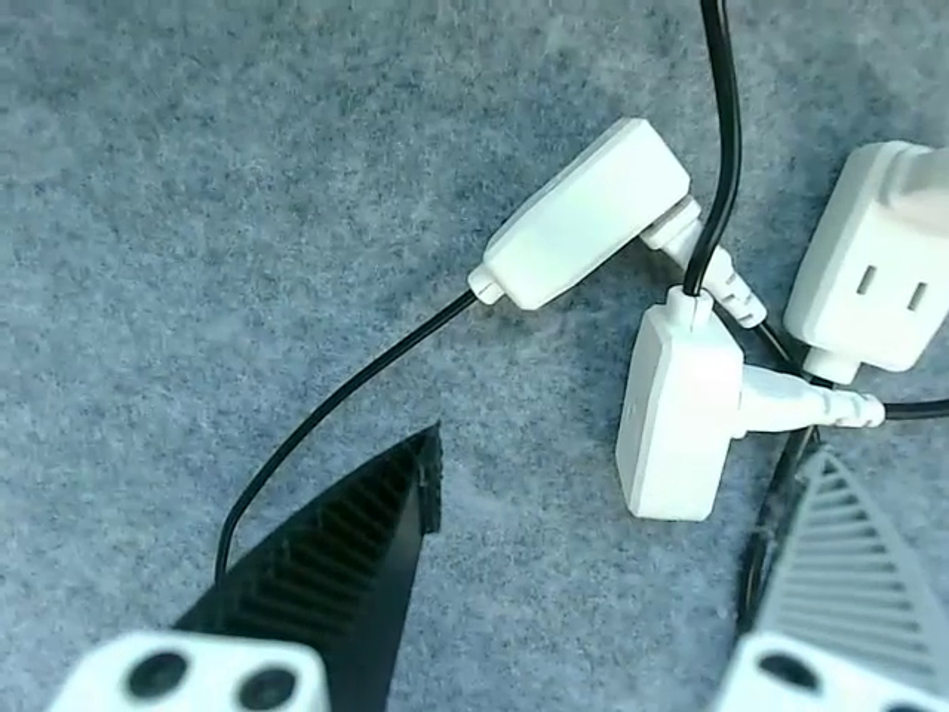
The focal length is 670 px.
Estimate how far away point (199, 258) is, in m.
0.20
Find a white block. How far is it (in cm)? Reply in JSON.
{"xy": [679, 408], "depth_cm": 15.8}
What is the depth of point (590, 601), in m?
0.21
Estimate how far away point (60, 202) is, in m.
0.20
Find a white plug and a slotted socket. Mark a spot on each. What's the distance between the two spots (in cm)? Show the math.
White plug: pixel (587, 215), depth ~ 15.6 cm
Slotted socket: pixel (875, 258), depth ~ 15.7 cm
Offset in the image plane ~ 6.8 cm
Depth offset = 15.7 - 15.6 = 0.1 cm
Distance = sqrt(offset in the image plane**2 + depth offset**2) = sqrt(6.8**2 + 0.1**2) = 6.8 cm
